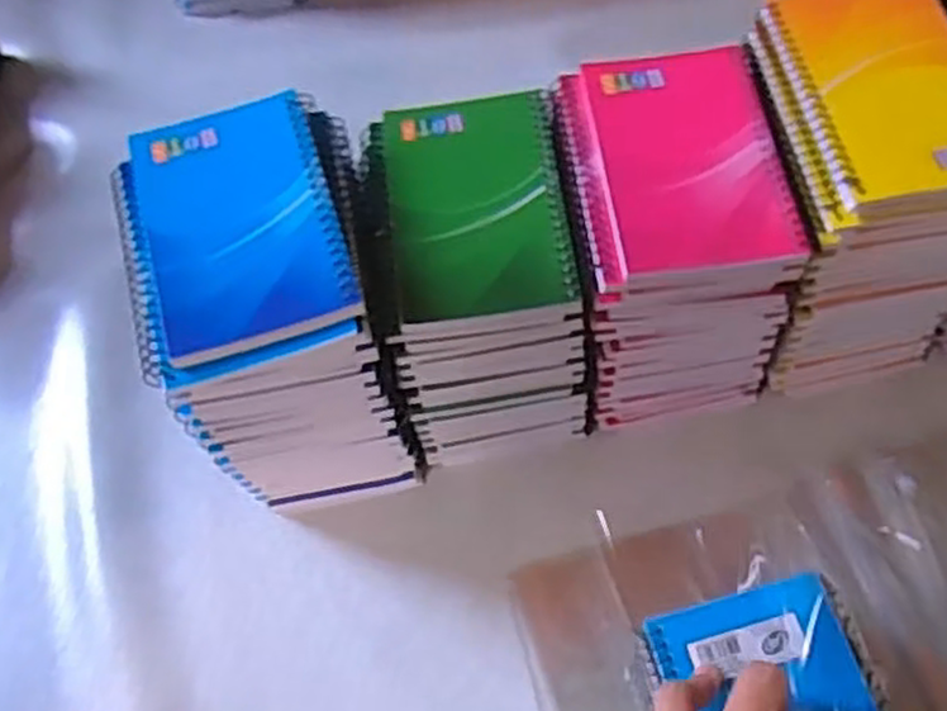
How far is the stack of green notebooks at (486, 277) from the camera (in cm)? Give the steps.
Edge pixels: (443, 102), (505, 452)
Actual span ≈ 18.8 cm
Span in the image = √((505 - 443)² + (452 - 102)²) = 355 px
Focal length ≈ 940 px
Depth = focal length · actual span / span in the image = 940 · 18.8 / 355 = 49.8 cm
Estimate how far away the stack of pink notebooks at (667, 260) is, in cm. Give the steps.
Edge pixels: (667, 54), (713, 407)
Actual span ≈ 18.7 cm
Span in the image = √((713 - 667)² + (407 - 54)²) = 356 px
Depth = focal length · actual span / span in the image = 940 · 18.7 / 356 = 49.4 cm
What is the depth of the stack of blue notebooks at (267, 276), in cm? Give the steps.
Edge pixels: (212, 114), (303, 507)
Actual span ≈ 20.5 cm
Span in the image = √((303 - 212)² + (507 - 114)²) = 403 px
Depth = focal length · actual span / span in the image = 940 · 20.5 / 403 = 47.8 cm
